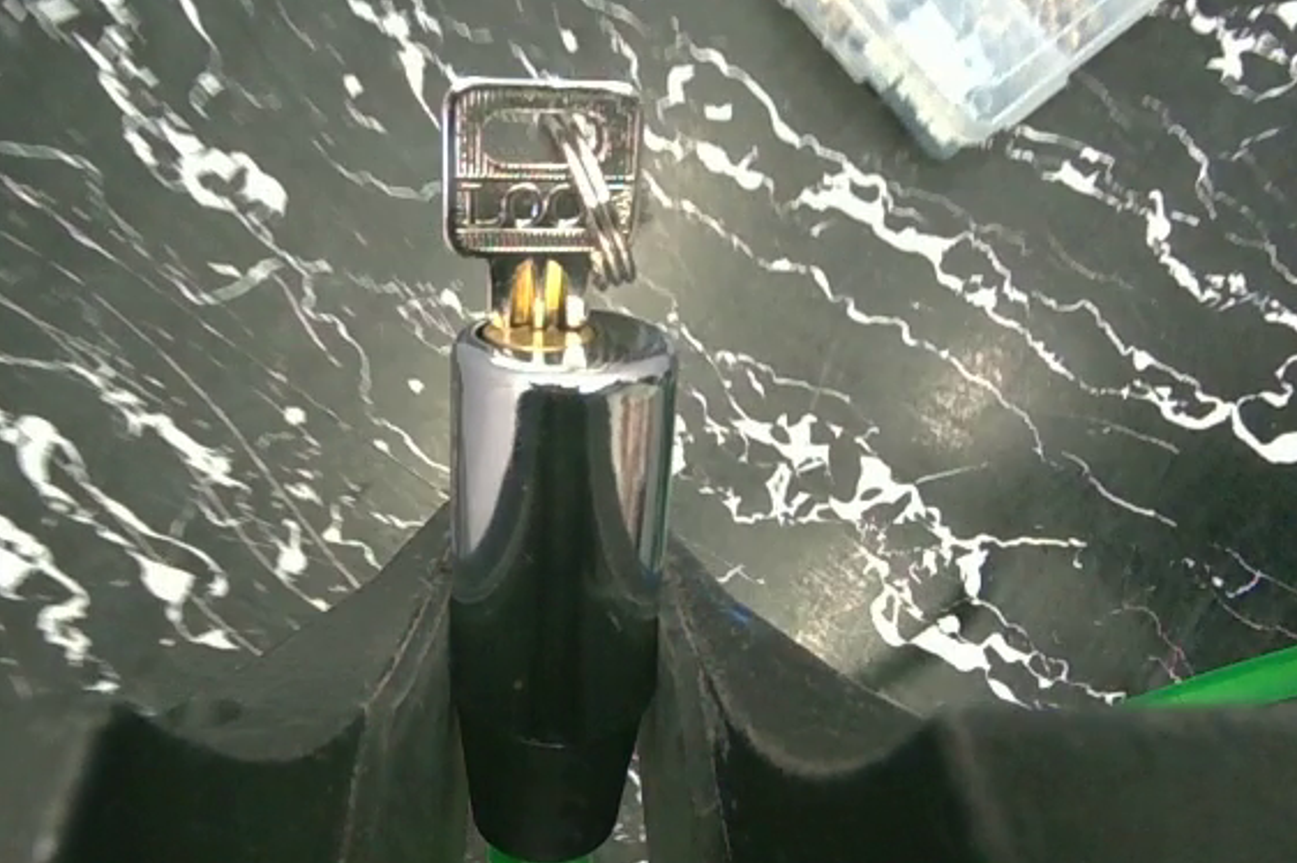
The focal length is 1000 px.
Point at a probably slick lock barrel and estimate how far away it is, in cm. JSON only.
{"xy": [561, 370], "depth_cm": 9.0}
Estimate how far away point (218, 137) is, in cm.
40.2
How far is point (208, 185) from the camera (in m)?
0.400
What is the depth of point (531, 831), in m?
0.103
